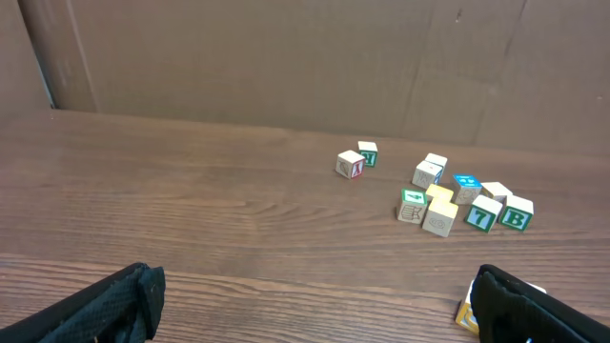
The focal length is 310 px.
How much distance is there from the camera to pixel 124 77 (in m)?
0.612

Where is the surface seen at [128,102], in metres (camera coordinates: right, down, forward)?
(-0.370, -0.146, 0.639)

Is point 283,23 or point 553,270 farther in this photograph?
point 283,23

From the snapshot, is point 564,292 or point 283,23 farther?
point 283,23

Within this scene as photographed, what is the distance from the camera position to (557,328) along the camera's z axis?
62mm

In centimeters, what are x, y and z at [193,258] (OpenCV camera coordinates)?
(-11.5, 8.8, 31.3)

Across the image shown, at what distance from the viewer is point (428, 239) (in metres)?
0.364

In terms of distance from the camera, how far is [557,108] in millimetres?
570

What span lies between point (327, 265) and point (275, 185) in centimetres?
15.9

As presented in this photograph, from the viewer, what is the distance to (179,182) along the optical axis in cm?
42.9

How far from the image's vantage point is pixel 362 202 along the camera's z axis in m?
0.421

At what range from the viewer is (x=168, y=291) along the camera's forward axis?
27.8 centimetres

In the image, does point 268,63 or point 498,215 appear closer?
point 498,215

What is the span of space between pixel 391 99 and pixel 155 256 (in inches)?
18.56

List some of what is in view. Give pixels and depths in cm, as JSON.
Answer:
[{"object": "brown cardboard wall", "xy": [285, 57], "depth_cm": 56.3}]

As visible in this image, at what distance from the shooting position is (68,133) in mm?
533

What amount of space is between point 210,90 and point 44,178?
307mm

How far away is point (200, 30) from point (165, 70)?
4.32 inches
